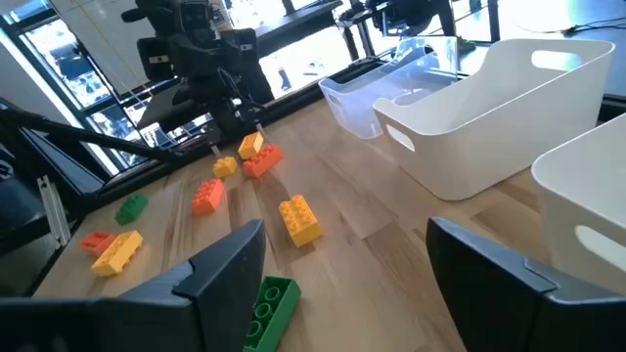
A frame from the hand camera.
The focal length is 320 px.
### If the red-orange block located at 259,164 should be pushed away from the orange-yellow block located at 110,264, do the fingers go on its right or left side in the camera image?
Left

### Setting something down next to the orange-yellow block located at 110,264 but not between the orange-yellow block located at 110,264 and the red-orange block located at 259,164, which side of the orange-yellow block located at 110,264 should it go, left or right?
Left

